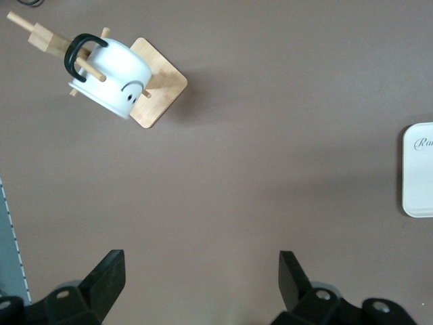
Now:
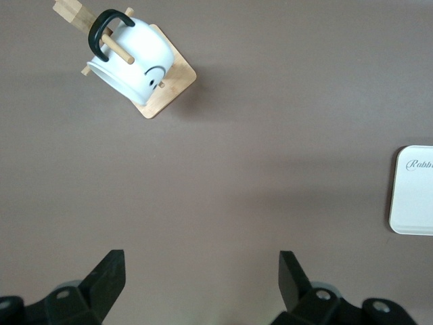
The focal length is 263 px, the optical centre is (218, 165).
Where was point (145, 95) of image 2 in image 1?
[125, 109]
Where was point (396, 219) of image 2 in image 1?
[410, 202]
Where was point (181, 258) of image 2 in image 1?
[194, 260]
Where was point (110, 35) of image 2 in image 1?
[87, 57]
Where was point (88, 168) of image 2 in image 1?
[97, 181]
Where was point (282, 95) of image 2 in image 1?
[274, 88]
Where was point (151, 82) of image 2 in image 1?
[129, 97]
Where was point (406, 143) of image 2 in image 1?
[412, 121]
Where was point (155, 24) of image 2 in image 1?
[142, 37]
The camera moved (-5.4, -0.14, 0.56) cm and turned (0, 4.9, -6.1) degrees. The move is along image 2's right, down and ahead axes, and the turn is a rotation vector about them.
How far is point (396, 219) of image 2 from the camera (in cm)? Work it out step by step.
Match in image 1: (410, 202)
Lens distortion: small
With the camera's turn undone = (410, 202) rotated by (0, -4.9, 6.1) degrees = (373, 218)
Parallax in x = 373 - 396 = -23 px
Pixels from centre = 373 - 218 = 155 px
Depth = (focal length * move right - pixels from centre * move ahead) / parallax = (263 * (-5.4) - 155 * 0.56) / (-23) = (-1420.2 - 86.8) / (-23) = -1507 / (-23) = 65.5 cm
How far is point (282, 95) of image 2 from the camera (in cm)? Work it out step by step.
Match in image 1: (274, 88)
Lens distortion: small
With the camera's turn undone = (274, 88) rotated by (0, -4.9, 6.1) degrees = (259, 94)
Parallax in x = 259 - 282 = -23 px
Pixels from centre = 259 - 218 = 41 px
Depth = (focal length * move right - pixels from centre * move ahead) / parallax = (263 * (-5.4) - 41 * 0.56) / (-23) = (-1420.2 - 22.96) / (-23) = -1443.16 / (-23) = 62.7 cm
